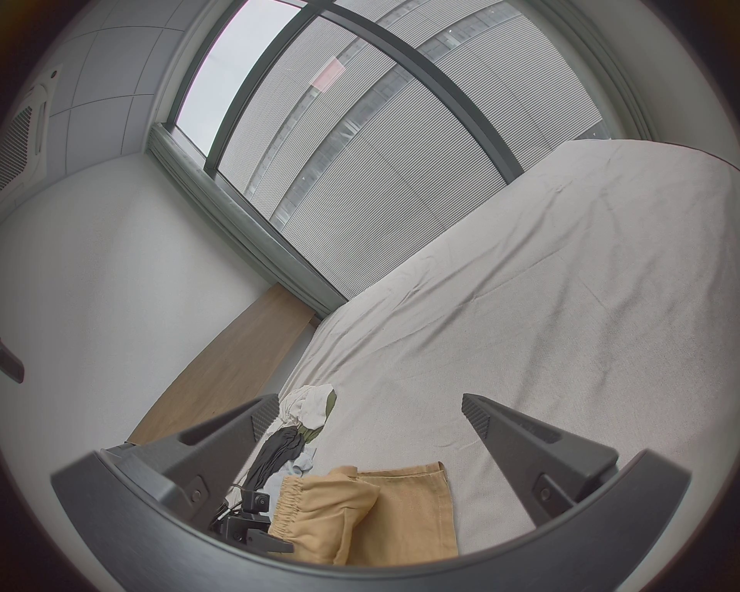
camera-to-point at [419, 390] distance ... 0.369 m
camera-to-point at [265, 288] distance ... 1.448 m
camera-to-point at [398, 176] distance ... 1.030 m
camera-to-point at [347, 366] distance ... 0.669 m
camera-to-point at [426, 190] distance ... 1.032 m
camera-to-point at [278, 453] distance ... 0.473 m
